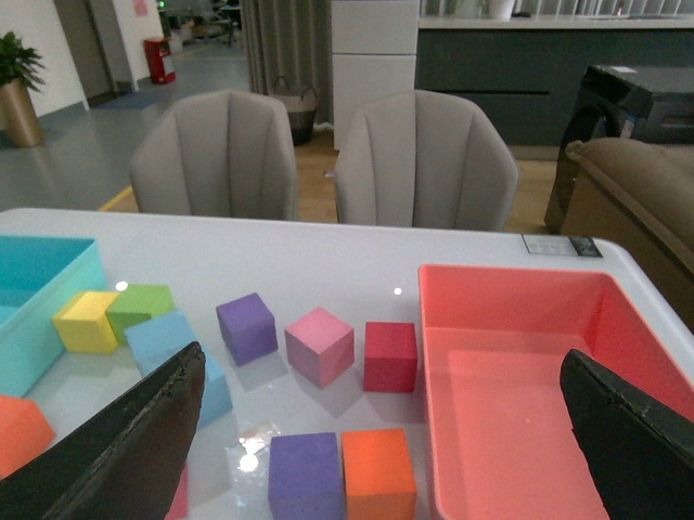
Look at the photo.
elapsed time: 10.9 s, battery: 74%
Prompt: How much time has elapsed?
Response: The elapsed time is 10.9 s.

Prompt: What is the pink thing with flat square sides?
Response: A pink toy block.

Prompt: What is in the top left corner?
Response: It is a green plant in a tall tan pot.

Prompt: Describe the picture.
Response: Colorful blocks lie on a white table between two open plastic bins, with two chairs behind it and the dark gripper fingers in front.

Prompt: Farther one, the red bin seen at (510,369) or the spot at (445,222)? Reply in plain English.
Response: I'd go with the spot at (445,222).

